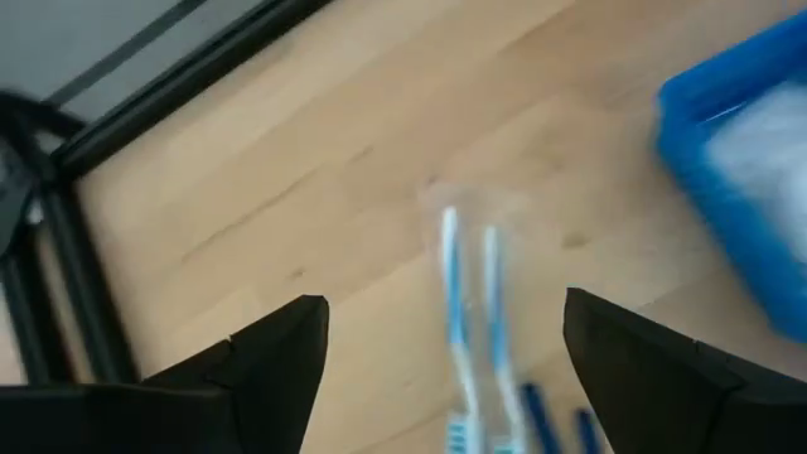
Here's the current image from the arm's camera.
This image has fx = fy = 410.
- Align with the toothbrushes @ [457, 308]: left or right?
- right
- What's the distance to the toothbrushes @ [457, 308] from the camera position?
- 258 mm
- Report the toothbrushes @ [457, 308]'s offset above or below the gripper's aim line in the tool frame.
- down 78 mm
